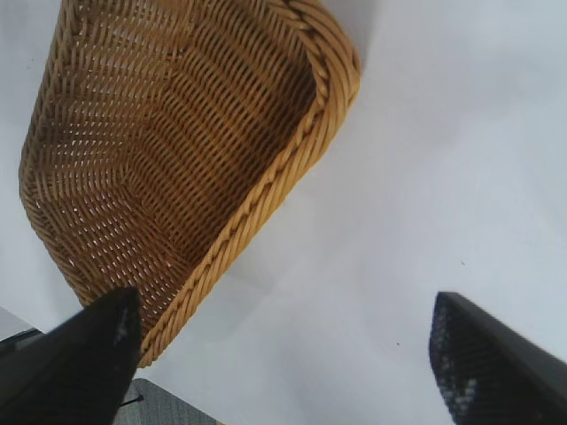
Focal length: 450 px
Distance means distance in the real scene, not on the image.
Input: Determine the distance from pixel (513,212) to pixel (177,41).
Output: 23.9cm
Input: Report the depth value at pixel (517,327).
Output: 24.3cm
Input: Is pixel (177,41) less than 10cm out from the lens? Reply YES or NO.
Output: NO
